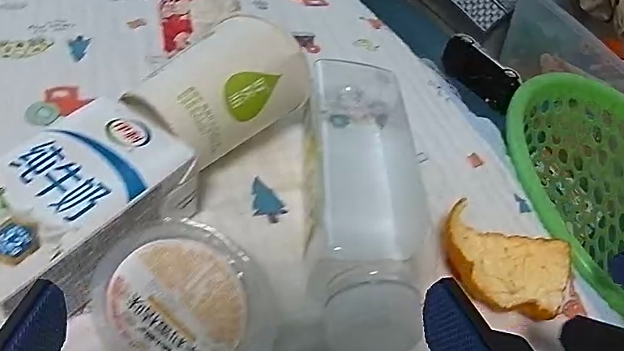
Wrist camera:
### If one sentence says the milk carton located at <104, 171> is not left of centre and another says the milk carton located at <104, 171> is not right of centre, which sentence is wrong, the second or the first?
The first

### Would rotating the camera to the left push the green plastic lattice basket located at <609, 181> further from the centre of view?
Yes

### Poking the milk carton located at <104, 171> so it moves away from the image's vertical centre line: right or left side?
Right

